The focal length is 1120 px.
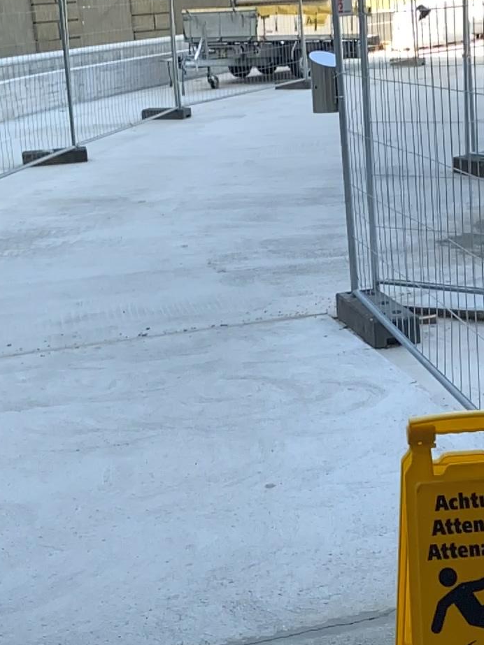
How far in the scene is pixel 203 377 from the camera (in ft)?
15.8

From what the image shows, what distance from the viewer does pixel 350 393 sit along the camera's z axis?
4299 millimetres

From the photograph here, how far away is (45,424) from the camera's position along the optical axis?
436cm

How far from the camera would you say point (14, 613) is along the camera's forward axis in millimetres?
2716

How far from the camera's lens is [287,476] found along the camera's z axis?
3428mm

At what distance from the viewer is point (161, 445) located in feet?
12.8

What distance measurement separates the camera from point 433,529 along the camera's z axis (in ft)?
6.24
